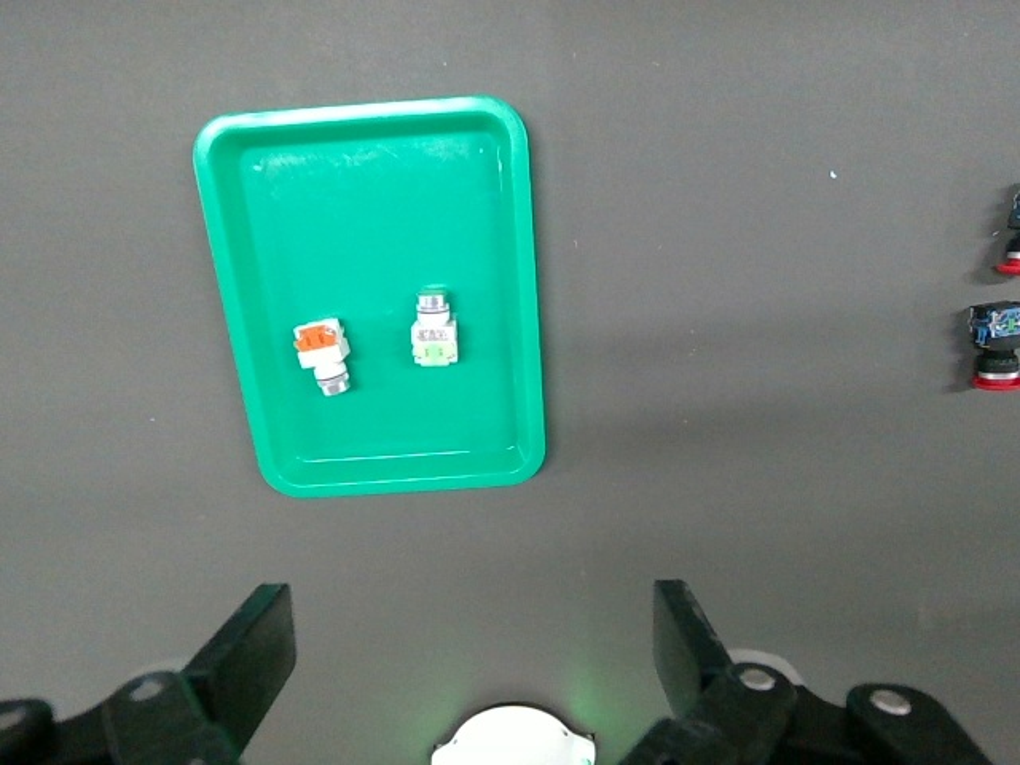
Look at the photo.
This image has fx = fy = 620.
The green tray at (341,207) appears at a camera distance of 52.1 centimeters.
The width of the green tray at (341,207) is 26.3 centimeters.
